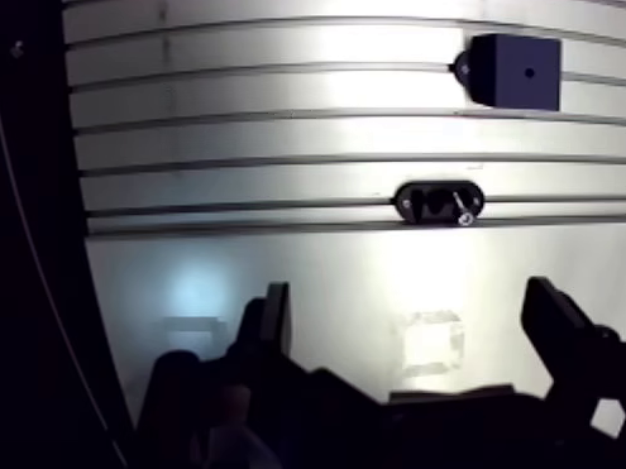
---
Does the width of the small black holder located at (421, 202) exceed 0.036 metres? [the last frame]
Yep.
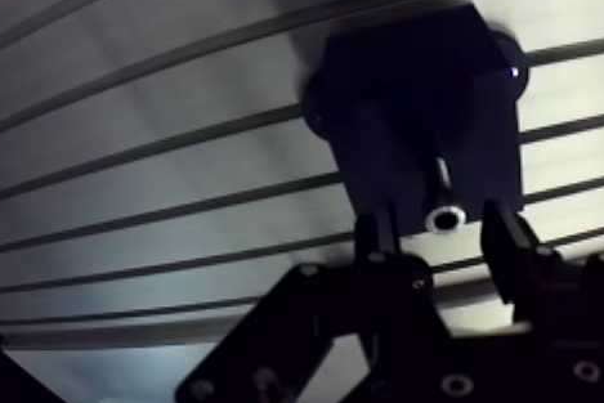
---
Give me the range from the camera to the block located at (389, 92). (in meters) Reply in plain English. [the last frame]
Close to 0.180 metres.
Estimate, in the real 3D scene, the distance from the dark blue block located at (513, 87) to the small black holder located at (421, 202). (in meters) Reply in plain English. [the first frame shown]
~0.163 metres
